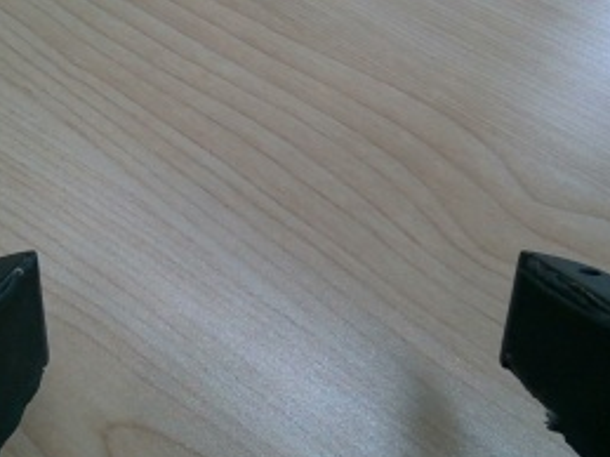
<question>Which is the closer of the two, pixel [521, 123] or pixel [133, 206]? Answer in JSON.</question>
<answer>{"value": "pixel [133, 206]"}</answer>
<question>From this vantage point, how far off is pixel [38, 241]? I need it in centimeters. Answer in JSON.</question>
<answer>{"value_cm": 12.8}</answer>
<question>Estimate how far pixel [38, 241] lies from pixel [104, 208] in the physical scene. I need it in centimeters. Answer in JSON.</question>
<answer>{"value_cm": 2.0}</answer>
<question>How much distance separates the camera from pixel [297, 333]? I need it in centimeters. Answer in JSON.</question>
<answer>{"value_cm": 12.4}</answer>
